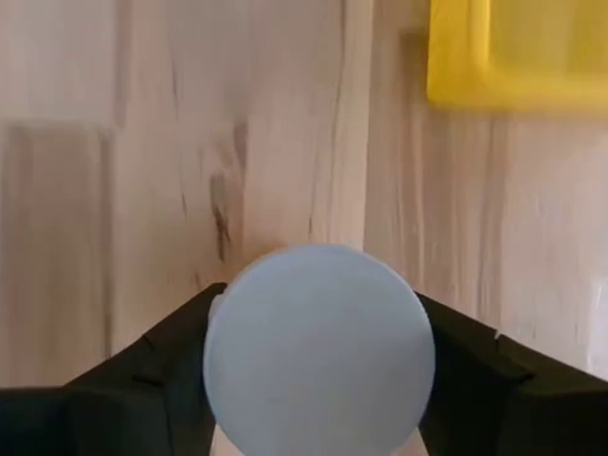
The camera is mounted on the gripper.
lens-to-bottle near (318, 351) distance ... 0.08 metres
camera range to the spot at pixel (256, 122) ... 0.15 metres
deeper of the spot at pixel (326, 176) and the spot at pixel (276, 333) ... the spot at pixel (326, 176)
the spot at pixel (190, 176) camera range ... 0.15 metres
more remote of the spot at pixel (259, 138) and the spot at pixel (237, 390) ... the spot at pixel (259, 138)
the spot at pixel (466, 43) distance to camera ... 0.12 metres
